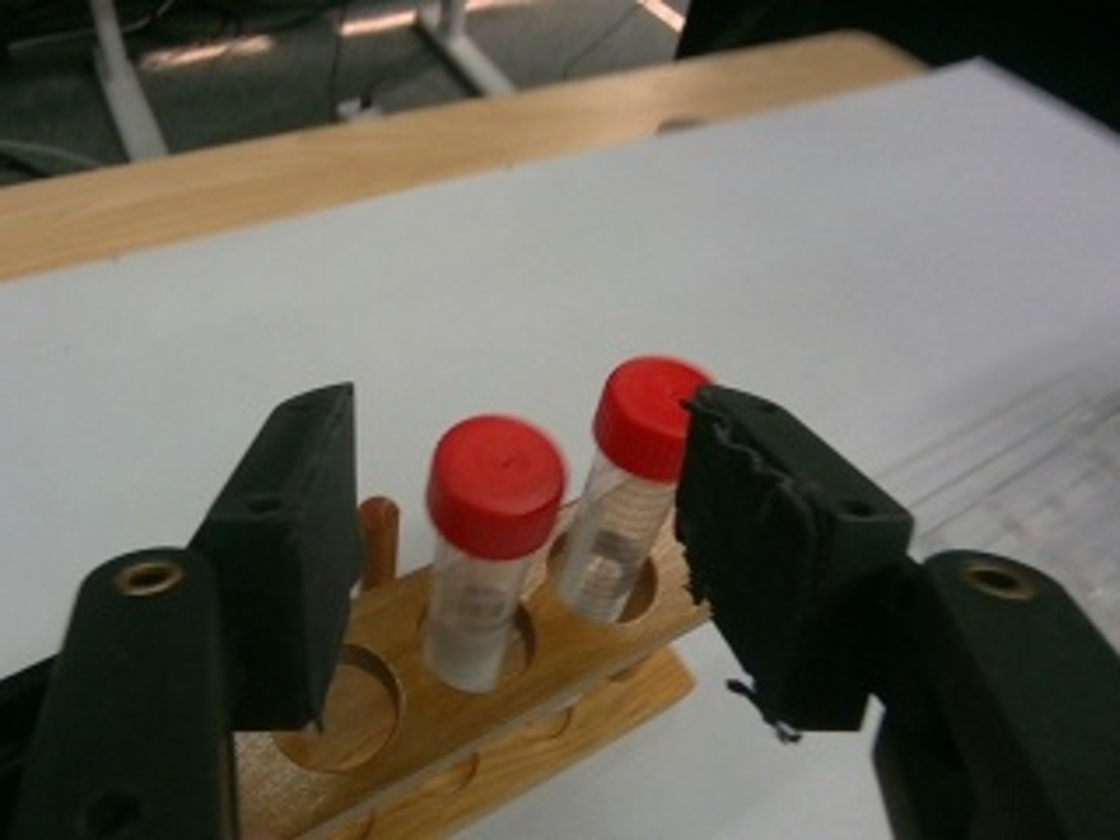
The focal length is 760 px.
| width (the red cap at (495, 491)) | 0.020 m |
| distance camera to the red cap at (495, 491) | 0.111 m |
